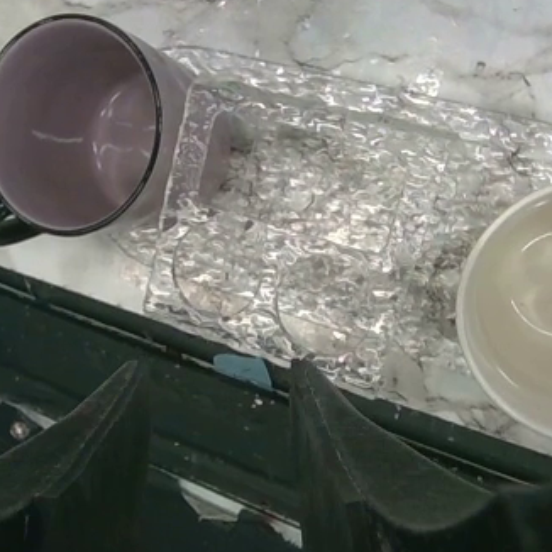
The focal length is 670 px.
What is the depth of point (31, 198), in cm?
29.2
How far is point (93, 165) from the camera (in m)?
0.350
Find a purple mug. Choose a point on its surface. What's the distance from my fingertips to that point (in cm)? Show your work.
Where the fingertips would meet: at (219, 378), depth: about 14.9 cm
Purple mug: at (80, 109), depth: about 33.2 cm
Ahead = object depth - fingertip depth = 33.2 - 14.9 = 18.3 cm
Right of the fingertips: about -7.7 cm
Down from the fingertips: about -11.1 cm
Distance = sqrt(ahead^2 + right^2 + down^2) = sqrt(18.3^2 + (-7.7)^2 + (-11.1)^2) = 22.7 cm
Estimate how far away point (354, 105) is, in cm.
31.5
